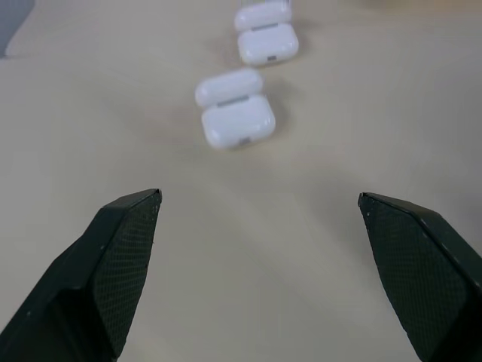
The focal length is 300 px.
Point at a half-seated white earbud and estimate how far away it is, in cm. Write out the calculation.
Pixel: (238, 117)
Edge pixels: (201, 119), (266, 99)
Size in the image = √((266 − 201)² + (119 − 99)²) = 68 px
Physical size ≈ 4.9 cm
Distance = focal length × physical size / size in the image = 300 × 4.9 / 68 = 21.6 cm
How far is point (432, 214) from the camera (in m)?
0.073
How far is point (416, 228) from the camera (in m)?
0.070
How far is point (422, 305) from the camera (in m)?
0.067
